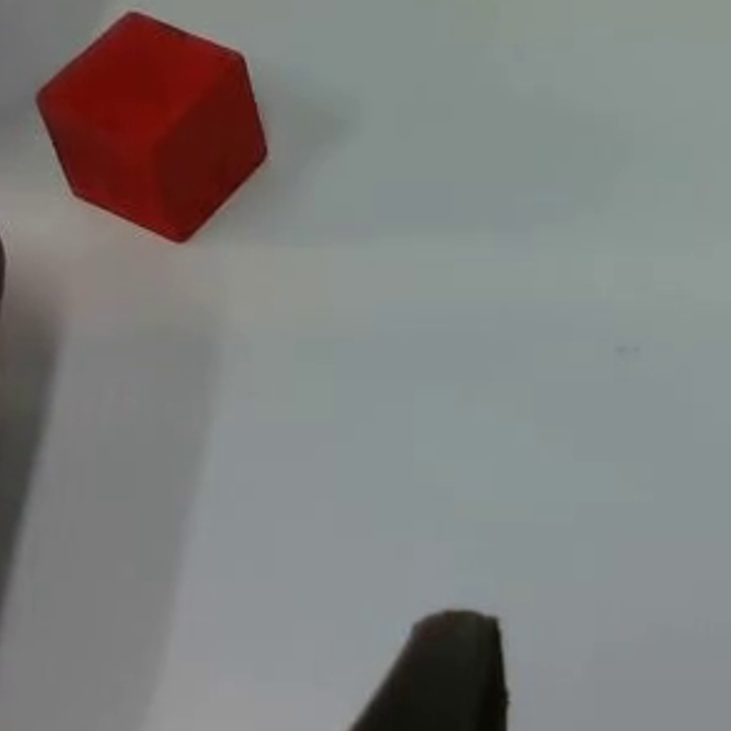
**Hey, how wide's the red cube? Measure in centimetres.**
7.6

